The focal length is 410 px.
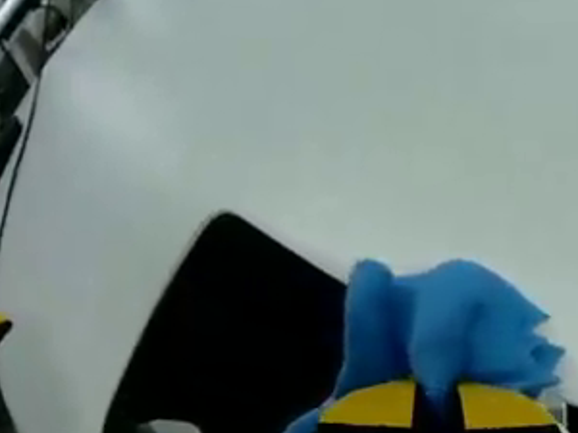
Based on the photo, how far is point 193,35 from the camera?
0.302 m

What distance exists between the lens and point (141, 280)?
0.715 feet

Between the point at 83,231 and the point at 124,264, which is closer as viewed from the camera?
the point at 124,264

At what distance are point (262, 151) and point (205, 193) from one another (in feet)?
0.129

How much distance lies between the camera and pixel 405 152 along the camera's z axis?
0.169m

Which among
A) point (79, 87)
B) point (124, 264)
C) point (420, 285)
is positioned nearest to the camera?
point (420, 285)

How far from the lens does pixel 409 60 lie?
189mm

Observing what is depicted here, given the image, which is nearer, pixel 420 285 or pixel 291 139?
pixel 420 285

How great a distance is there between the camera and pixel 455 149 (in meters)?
0.158

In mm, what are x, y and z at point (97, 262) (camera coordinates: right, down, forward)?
(-129, 30, 245)

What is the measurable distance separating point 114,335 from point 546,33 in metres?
0.285

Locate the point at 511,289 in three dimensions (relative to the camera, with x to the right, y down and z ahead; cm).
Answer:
(6.7, 2.3, 10.9)

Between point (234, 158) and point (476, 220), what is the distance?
0.130 meters

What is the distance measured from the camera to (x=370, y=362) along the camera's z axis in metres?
0.115

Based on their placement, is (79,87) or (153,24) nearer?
(153,24)

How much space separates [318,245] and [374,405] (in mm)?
89

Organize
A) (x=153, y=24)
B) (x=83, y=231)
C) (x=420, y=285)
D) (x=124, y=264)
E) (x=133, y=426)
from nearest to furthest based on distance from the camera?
1. (x=420, y=285)
2. (x=133, y=426)
3. (x=124, y=264)
4. (x=83, y=231)
5. (x=153, y=24)

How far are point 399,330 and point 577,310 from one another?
66 millimetres

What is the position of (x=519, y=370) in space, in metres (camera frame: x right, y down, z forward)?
(0.063, 0.046, 0.097)

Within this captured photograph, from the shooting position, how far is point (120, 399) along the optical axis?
0.191 meters

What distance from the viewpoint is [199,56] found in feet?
0.924

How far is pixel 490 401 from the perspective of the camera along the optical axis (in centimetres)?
8.3

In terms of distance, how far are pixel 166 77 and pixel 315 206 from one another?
0.608 ft
